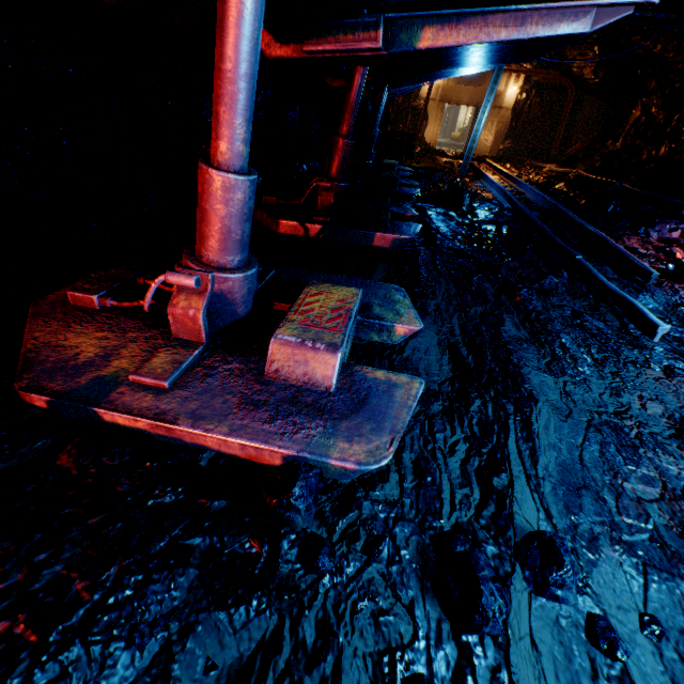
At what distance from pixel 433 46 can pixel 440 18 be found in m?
0.17

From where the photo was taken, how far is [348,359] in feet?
6.63

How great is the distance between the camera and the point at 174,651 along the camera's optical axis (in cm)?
86

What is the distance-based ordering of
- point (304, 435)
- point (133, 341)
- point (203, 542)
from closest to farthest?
point (203, 542), point (304, 435), point (133, 341)

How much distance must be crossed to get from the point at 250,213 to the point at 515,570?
181 centimetres

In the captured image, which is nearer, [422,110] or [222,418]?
[222,418]

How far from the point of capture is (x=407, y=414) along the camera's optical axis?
4.95ft

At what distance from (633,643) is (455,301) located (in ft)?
7.44

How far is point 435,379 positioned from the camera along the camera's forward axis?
200 centimetres

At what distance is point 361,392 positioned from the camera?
5.23ft

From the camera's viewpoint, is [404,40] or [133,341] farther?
[404,40]

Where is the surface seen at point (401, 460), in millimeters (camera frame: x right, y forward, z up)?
(252, 1452, -501)

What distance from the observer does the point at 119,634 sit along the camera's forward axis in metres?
0.85

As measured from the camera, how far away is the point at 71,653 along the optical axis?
798 mm

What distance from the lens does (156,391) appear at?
1.47m

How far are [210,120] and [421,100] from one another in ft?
57.0

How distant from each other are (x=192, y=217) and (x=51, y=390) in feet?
10.1

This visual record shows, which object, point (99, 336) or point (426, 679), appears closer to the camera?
point (426, 679)

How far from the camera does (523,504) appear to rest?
4.40 feet

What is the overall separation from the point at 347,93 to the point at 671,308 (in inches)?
158

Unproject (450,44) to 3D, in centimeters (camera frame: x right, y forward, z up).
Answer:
(88, 279, 243)

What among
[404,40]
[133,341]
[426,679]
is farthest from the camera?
[404,40]

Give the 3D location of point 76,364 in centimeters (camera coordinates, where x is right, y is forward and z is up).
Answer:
(-121, 155, -10)
